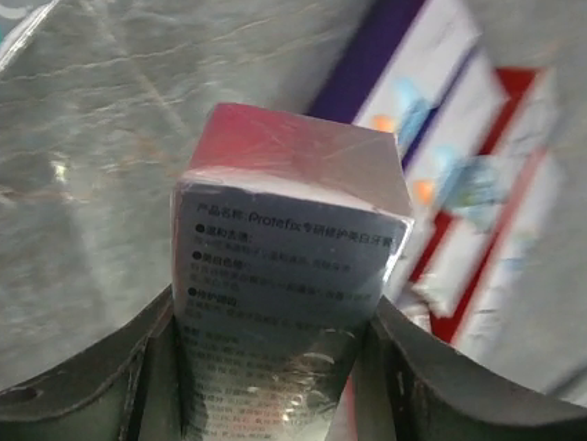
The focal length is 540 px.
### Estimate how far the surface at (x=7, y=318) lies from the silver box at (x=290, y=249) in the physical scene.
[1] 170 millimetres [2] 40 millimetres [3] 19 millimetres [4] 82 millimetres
[1]

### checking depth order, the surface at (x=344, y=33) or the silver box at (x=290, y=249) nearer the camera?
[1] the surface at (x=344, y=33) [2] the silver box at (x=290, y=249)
[2]

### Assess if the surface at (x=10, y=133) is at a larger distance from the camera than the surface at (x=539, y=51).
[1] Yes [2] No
[2]

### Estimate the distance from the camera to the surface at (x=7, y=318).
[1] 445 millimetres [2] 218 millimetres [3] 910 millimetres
[2]

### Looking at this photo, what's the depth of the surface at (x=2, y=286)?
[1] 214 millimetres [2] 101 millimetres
[1]

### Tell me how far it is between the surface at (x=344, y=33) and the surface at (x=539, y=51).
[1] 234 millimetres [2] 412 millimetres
[1]

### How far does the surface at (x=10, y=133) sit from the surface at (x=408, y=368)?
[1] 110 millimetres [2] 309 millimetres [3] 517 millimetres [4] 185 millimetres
[4]

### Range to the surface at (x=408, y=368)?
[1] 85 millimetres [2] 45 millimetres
[1]

